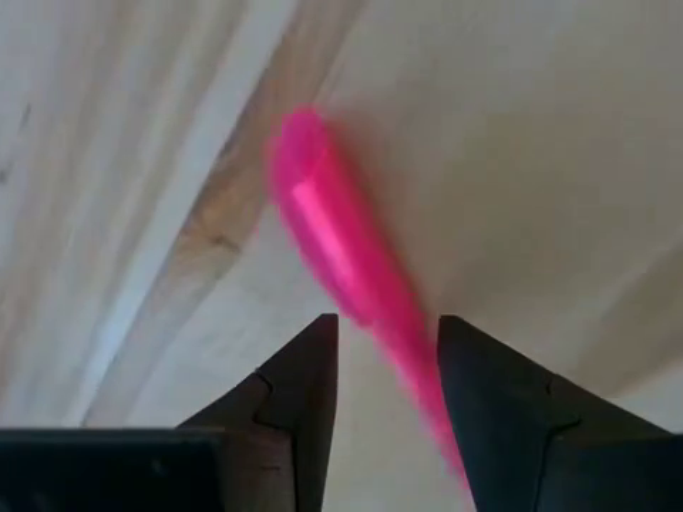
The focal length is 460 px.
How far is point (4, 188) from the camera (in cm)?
11.8
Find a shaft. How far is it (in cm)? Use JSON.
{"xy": [409, 354], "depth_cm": 12.0}
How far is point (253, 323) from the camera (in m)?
0.126
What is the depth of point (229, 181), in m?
0.107
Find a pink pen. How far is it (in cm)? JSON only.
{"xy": [327, 243], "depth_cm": 10.5}
